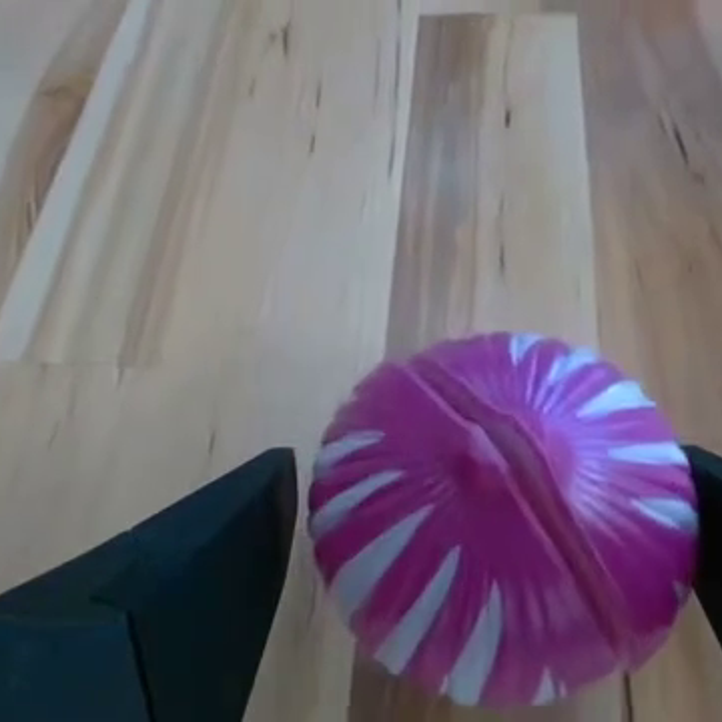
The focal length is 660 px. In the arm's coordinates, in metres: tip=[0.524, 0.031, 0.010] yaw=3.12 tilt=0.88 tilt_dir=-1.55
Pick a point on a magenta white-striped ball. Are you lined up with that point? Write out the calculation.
Magenta white-striped ball: pixel (502, 494)
Spot straight below the gripper: (494, 478)
Gap right in the picture ≈ -0.001 m
Gap up in the picture ≈ -0.012 m
Picture right, in the arm's axes = (cos(yaw), sin(yaw)) = (cos(3.12), sin(3.12)) = (-1.000, 0.022)
Picture up, in the arm's axes = (-sin(yaw), cos(yaw)) = (-0.022, -1.000)
Move = gap right · picture right + gap up · picture up = -0.001 · (-1.000, 0.022) + (-0.012) · (-0.022, -1.000) = (0.001, 0.012) m
New position = tip + move = (0.524, 0.031) + (0.001, 0.012) = (0.525, 0.043) m
Distance to move = √(0.001² + 0.012²) = 0.012 m
Lined up (within 0.02 m)? 0.012 < 0.02, so yes
